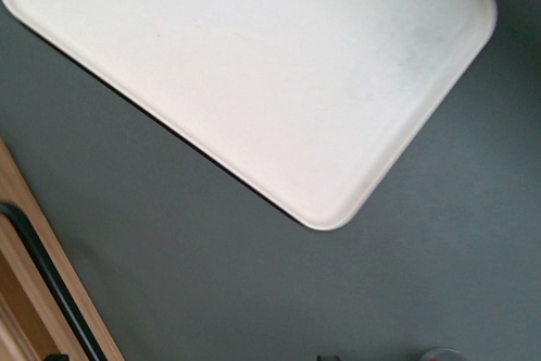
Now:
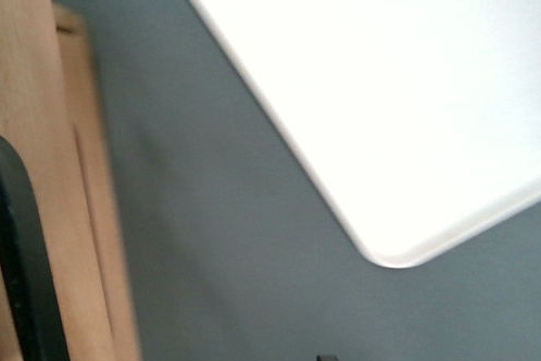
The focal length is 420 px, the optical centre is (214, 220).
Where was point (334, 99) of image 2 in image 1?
[232, 105]
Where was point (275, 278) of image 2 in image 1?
[240, 275]
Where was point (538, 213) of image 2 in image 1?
[423, 142]
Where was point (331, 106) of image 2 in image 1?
[232, 110]
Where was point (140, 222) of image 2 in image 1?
[102, 270]
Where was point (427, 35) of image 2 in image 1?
[286, 30]
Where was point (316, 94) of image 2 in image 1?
[216, 105]
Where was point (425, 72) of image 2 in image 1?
[296, 60]
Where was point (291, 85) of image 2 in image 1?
[193, 104]
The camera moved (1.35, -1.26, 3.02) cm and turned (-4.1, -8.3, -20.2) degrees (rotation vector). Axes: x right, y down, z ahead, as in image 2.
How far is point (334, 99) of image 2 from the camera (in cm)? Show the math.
Match in image 1: (232, 105)
Lens distortion: small
Corrected for the turn = (232, 105) rotated by (4.1, 8.3, 20.2) degrees = (340, 94)
Shift in x = 340 − 334 = 6 px, too small to triangulate
Depth by eye ≈ 34.4 cm
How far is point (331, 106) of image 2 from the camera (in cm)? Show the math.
Match in image 1: (232, 110)
Lens distortion: small
Corrected for the turn = (232, 110) rotated by (4.1, 8.3, 20.2) degrees = (338, 99)
Shift in x = 338 − 331 = 7 px, too small to triangulate
Depth by eye ≈ 34.6 cm
